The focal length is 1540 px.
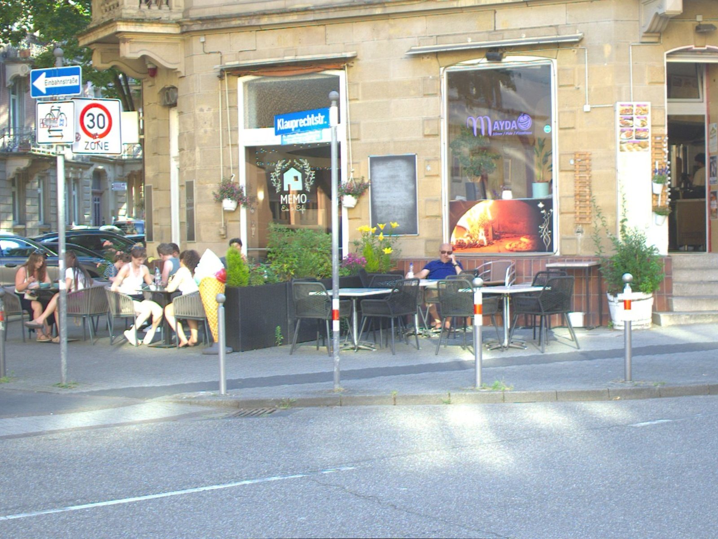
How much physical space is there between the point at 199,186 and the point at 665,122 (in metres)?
7.82

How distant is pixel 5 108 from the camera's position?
5809 centimetres

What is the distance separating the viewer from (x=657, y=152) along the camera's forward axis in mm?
21197

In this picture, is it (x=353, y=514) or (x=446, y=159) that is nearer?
(x=353, y=514)

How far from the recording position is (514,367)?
661 inches

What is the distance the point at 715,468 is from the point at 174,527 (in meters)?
3.73

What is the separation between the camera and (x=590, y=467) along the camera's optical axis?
10.1m

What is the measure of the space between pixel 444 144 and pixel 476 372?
6873 mm

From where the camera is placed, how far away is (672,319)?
21.0 meters

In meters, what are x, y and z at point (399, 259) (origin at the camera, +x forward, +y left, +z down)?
(21.82, -0.57, -0.14)

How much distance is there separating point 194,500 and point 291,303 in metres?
10.8

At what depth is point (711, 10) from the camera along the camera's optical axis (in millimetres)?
21382

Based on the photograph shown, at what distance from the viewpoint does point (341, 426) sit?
13.0m

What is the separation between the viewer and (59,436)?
43.1 ft

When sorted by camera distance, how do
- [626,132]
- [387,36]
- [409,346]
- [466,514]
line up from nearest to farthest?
[466,514], [409,346], [626,132], [387,36]

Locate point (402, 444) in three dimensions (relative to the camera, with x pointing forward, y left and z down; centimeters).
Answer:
(1155, -33, 131)

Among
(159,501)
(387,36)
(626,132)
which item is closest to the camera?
(159,501)

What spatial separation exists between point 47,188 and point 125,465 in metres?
52.0

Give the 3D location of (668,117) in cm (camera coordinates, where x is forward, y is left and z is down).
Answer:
(2127, -428, -209)

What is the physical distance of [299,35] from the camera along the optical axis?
23.6 m

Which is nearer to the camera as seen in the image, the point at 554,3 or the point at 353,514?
the point at 353,514

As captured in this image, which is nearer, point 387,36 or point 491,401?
point 491,401

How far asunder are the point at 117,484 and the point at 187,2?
16.0m
